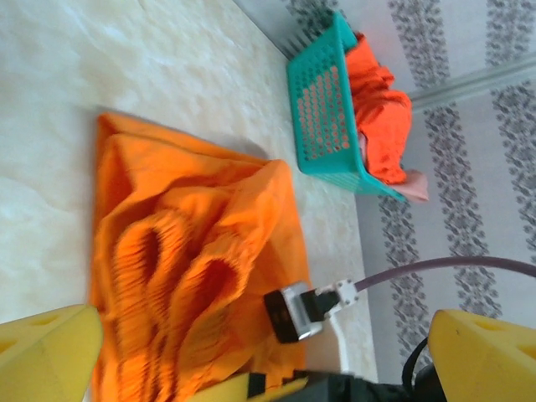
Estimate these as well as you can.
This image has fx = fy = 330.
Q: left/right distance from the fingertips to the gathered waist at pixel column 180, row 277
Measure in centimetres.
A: 5.8 cm to the left or so.
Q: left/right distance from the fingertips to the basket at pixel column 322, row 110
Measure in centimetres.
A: 8.5 cm to the right or so.
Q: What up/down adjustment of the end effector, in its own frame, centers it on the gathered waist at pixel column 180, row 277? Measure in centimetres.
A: Move 7.3 cm down.
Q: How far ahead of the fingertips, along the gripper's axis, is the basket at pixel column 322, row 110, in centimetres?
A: Roughly 42.9 cm.
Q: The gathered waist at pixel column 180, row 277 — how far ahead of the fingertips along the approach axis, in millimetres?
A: Looks like 112 mm.
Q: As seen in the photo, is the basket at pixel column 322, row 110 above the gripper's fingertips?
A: Yes.
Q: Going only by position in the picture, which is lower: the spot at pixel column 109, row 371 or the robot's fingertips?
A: In the picture, the spot at pixel column 109, row 371 appears lower than the robot's fingertips.
